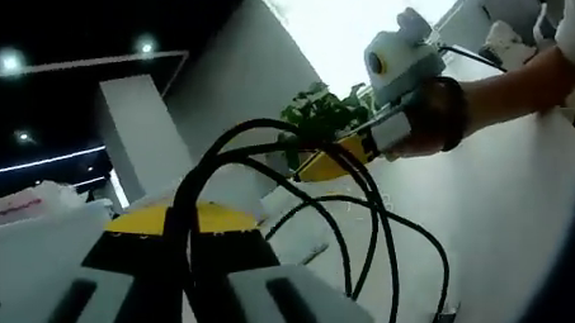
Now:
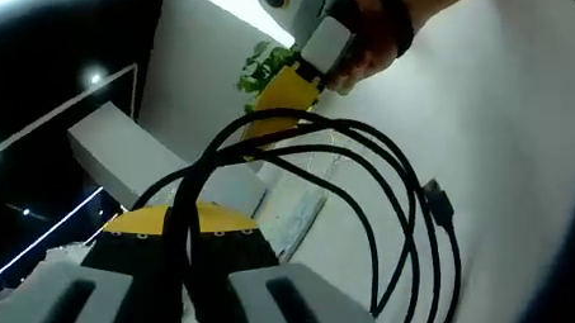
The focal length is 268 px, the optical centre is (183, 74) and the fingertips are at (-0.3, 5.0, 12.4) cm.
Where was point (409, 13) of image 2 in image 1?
[466, 120]
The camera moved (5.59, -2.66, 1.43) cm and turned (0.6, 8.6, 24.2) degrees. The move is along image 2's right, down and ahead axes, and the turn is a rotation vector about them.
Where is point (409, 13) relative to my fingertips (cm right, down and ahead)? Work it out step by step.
Match in image 1: (466, 120)
Lens distortion: too large to triangulate
Estimated depth ≈ 15.8 cm
Right of the camera ≈ 18.7 cm
Down from the camera ≈ -5.0 cm
From the fingertips = (right, down, depth) − fingertips = (18.7, -5.0, 15.8) − (-0.3, 5.0, 12.4) = (19.0, -10.0, 3.4) cm
Between the fingers? no
